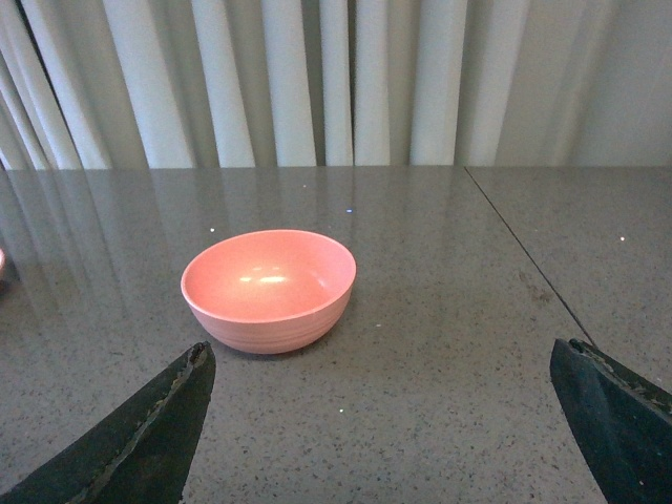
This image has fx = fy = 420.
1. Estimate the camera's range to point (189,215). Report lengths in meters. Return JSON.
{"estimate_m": 0.555}
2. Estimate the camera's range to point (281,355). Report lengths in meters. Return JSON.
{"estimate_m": 0.323}
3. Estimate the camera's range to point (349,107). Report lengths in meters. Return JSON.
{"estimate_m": 0.674}
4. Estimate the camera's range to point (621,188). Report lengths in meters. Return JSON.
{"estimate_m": 0.620}
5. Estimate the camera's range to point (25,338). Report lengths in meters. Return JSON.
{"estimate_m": 0.341}
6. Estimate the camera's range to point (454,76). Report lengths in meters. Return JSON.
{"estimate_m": 0.645}
